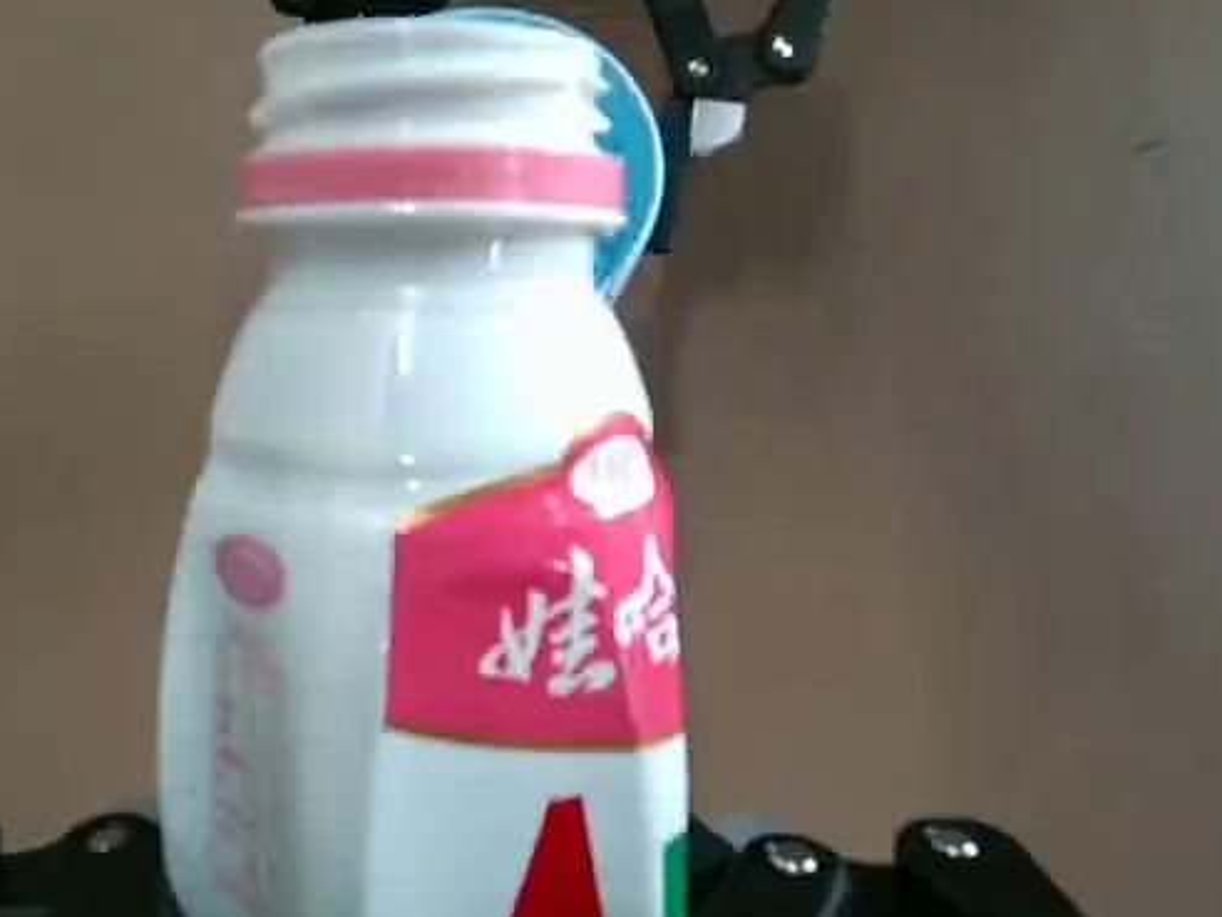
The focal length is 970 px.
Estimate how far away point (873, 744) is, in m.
0.244
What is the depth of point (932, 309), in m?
0.269
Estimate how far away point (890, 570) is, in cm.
25.4
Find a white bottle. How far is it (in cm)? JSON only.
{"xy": [425, 756], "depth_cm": 8.3}
